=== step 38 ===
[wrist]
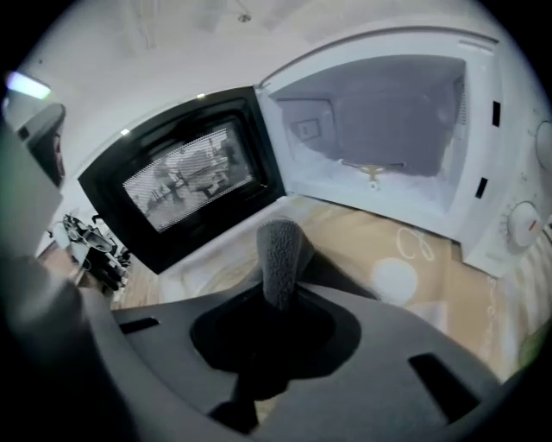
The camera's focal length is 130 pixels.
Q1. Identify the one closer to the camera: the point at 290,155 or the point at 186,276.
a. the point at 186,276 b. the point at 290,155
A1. a

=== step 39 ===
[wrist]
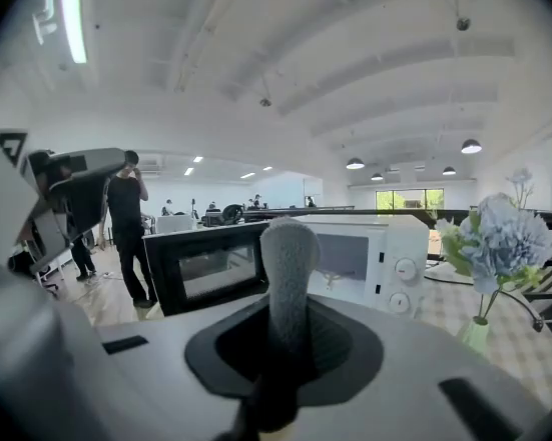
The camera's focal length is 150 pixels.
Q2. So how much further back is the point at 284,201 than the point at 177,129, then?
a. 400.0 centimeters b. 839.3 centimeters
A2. a

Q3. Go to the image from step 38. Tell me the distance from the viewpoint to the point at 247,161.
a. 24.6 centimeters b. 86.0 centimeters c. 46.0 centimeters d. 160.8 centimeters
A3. a

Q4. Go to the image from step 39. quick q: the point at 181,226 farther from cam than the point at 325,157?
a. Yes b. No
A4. b

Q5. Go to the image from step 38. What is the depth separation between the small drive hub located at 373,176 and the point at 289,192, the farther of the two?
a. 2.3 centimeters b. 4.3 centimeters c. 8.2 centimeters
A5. c

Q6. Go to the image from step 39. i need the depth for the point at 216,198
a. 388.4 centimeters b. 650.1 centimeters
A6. b

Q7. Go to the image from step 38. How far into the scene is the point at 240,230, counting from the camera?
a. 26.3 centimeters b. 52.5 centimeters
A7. a

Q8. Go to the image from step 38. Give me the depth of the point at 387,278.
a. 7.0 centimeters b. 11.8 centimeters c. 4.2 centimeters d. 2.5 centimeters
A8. b

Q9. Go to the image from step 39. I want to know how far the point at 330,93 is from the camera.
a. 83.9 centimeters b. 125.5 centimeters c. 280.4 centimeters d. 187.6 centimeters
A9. c

